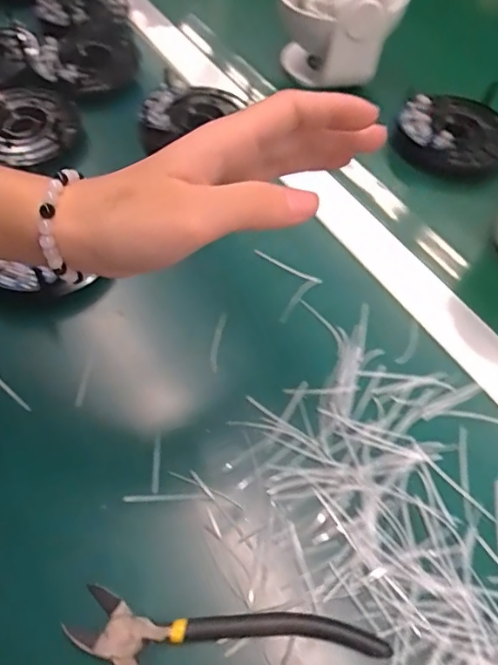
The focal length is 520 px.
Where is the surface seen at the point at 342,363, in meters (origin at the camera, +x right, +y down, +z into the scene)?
(0.060, 0.020, 0.354)

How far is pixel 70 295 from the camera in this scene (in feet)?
1.146

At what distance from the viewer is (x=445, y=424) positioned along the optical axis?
0.336 meters

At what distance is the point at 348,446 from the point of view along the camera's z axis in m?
0.321

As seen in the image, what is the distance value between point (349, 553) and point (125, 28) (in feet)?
1.710

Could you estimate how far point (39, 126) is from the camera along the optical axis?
17.36 inches

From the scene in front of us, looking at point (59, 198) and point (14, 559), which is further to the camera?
point (14, 559)

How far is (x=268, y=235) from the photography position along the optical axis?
390mm

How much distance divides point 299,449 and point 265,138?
0.183m

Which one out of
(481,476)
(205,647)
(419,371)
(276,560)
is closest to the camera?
(205,647)

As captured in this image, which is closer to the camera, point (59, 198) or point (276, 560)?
point (59, 198)

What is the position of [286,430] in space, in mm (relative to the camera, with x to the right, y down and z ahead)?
(21, 59, 321)

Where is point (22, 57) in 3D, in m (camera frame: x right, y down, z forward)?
(-0.217, -0.263, 0.476)

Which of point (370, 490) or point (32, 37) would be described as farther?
point (32, 37)

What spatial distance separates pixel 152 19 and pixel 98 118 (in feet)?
1.051

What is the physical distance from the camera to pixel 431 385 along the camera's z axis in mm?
349

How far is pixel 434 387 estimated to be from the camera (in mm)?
349

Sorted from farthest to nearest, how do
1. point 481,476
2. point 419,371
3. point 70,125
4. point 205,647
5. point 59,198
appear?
point 70,125, point 419,371, point 481,476, point 205,647, point 59,198

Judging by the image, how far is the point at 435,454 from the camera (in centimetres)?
32.4

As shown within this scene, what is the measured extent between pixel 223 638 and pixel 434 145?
401 mm

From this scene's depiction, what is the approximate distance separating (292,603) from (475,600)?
9.4cm

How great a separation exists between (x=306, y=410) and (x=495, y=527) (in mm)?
120

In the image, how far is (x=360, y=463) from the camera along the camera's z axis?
31.5 cm
